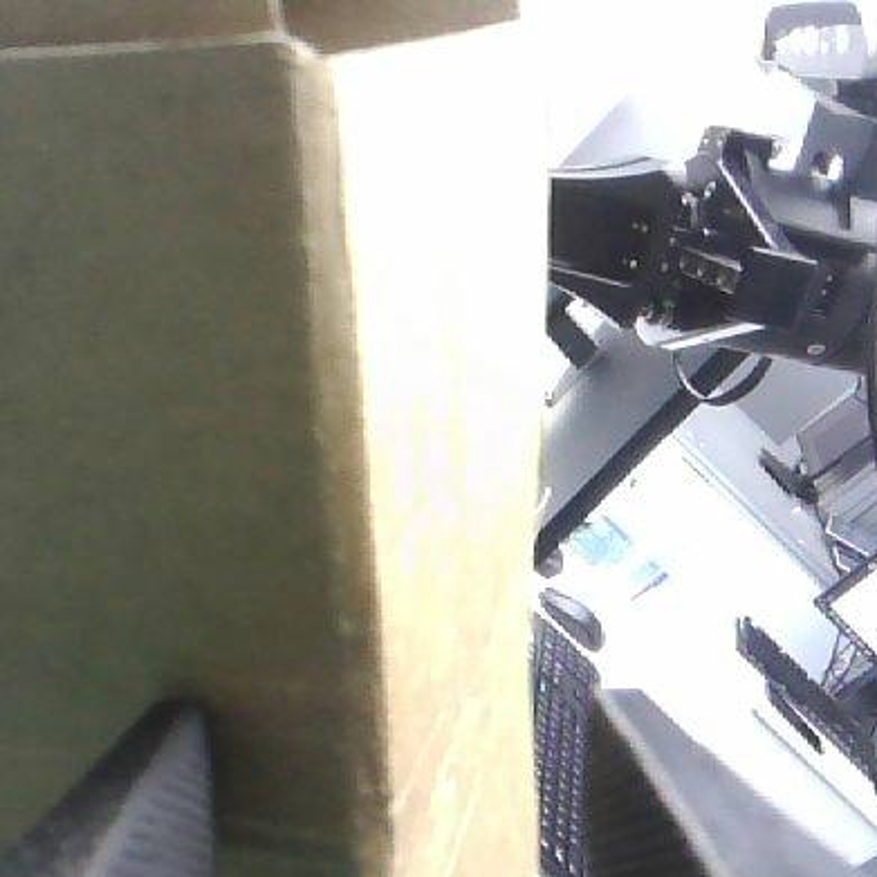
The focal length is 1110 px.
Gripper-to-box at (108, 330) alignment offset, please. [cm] Move 2.7 cm left and 4.9 cm up.
